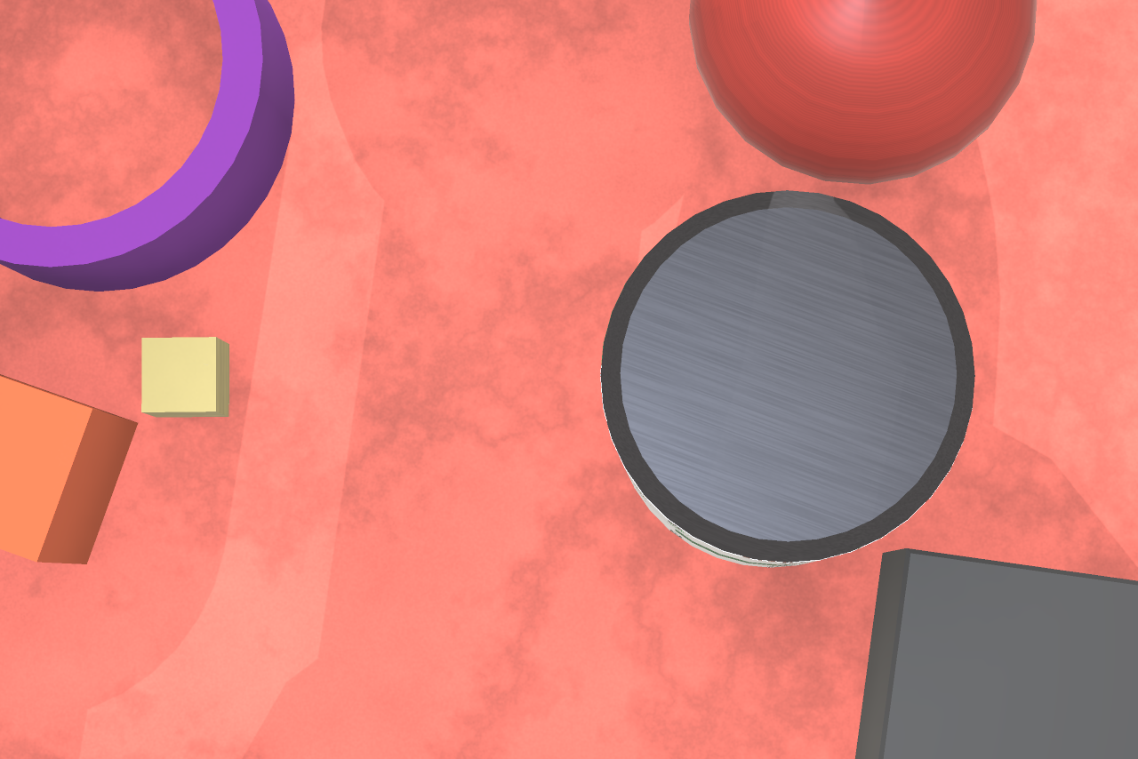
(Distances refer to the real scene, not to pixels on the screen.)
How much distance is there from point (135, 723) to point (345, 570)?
62mm

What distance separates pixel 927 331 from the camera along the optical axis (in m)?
0.507

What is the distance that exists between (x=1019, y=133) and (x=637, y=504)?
12.8 centimetres

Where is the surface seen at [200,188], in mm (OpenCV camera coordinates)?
(-83, -43, 579)

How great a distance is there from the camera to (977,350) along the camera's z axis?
61.6cm

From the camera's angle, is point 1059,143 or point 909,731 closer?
point 909,731

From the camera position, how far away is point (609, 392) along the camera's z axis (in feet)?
1.679

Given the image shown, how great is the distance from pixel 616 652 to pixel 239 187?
0.141 metres

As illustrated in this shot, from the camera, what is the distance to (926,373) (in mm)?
507

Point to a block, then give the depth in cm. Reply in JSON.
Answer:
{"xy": [185, 377], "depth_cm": 60.7}

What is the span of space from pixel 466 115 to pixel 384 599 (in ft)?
0.389

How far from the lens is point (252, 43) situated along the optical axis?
581mm

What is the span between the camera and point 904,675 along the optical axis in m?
0.543

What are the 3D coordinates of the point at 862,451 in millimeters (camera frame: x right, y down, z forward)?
(58, 14, 506)

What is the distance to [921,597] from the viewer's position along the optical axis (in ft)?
1.785

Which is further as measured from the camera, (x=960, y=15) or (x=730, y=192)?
(x=730, y=192)

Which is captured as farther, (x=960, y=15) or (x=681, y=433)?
(x=960, y=15)

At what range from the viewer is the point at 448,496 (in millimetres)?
619
